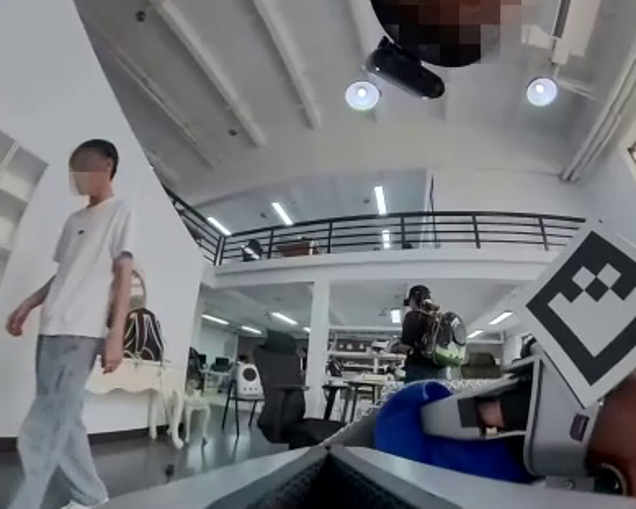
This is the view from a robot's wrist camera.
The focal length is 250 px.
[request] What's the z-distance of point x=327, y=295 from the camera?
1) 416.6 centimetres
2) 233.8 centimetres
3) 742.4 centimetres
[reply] 1)
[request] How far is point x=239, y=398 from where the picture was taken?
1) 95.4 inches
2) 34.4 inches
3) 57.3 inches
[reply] 1)
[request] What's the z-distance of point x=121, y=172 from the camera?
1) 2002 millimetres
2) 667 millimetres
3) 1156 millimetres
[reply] 1)
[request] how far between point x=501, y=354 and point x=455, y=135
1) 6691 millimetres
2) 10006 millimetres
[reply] 1)
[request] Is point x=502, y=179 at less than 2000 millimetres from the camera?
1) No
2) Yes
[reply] 1)
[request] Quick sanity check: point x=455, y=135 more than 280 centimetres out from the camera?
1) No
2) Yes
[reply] 2)
